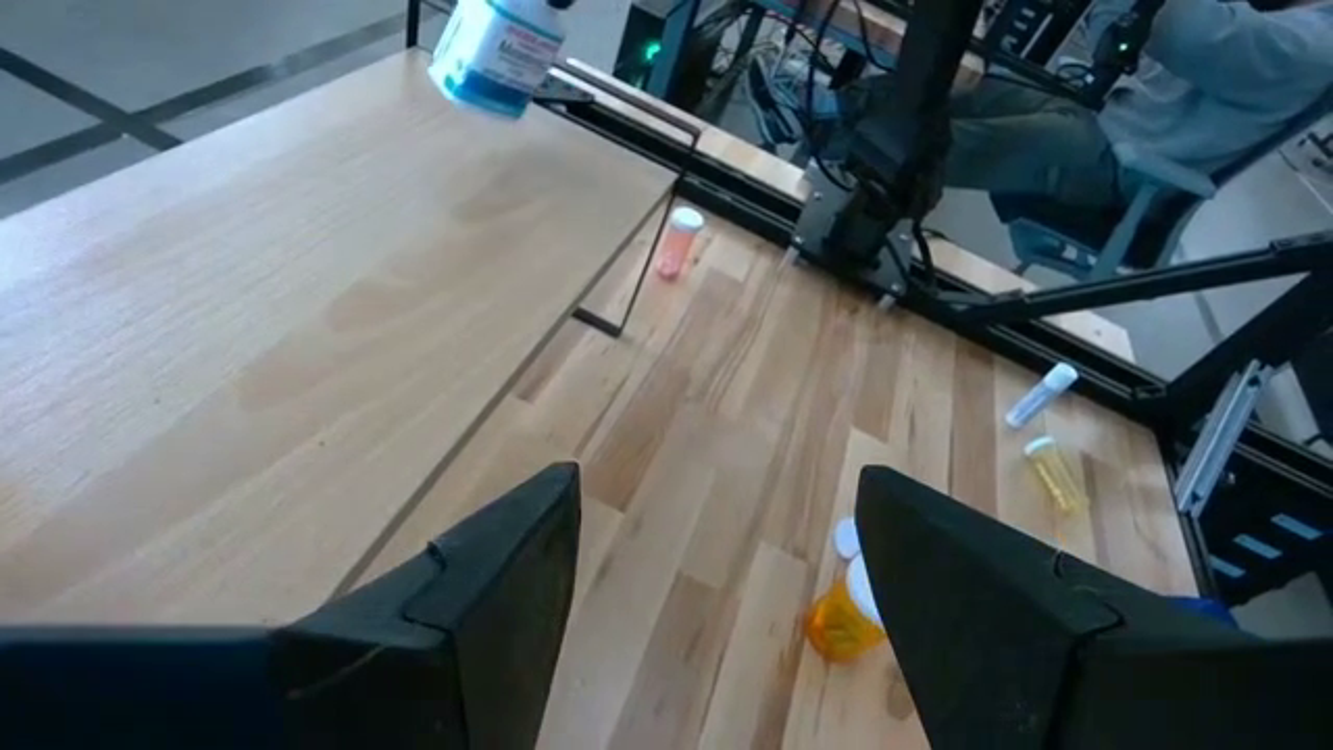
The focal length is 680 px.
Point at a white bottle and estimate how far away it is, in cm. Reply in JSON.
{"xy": [1063, 376], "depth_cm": 57.9}
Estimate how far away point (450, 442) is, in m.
0.255
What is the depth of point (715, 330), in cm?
58.3
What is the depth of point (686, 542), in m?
0.434
